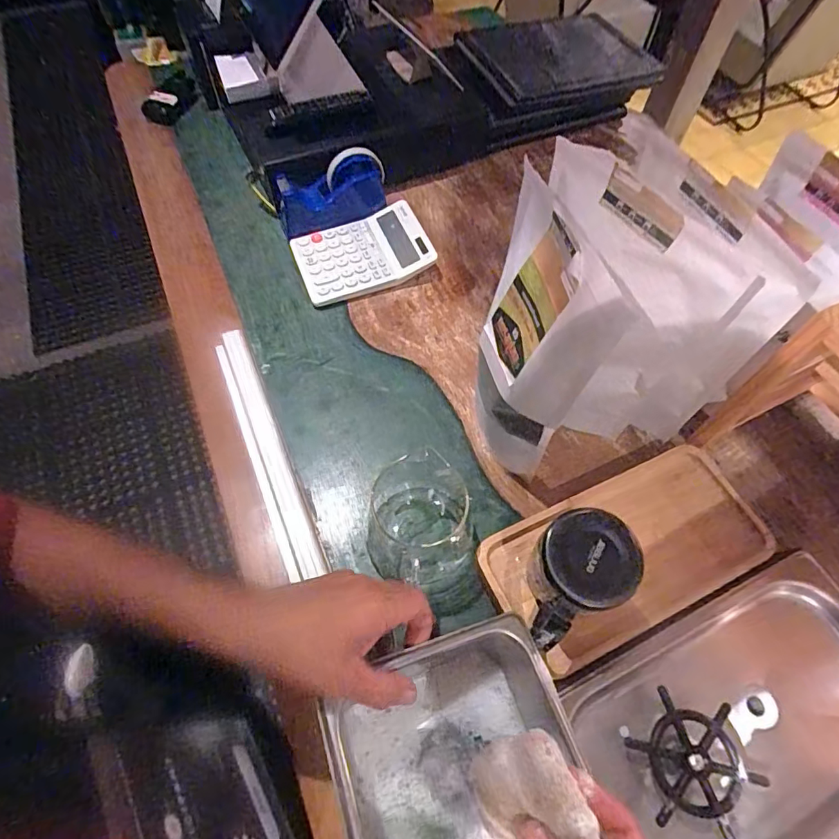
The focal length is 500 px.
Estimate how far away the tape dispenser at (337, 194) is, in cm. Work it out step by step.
Edges: (278, 209), (385, 174)
True span ≈ 16.3 cm
Span in pixels = √((385 - 278)² + (209 - 174)²) = 113 px
Distance from the camera = focal length × true span / span in pixels = 500 × 16.3 / 113 = 72.1 cm
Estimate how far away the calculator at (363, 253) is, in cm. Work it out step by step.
Edges: (301, 278), (425, 233)
True span ≈ 18.8 cm
Span in pixels = √((425 - 301)² + (278 - 233)²) = 132 px
Distance from the camera = focal length × true span / span in pixels = 500 × 18.8 / 132 = 71.2 cm
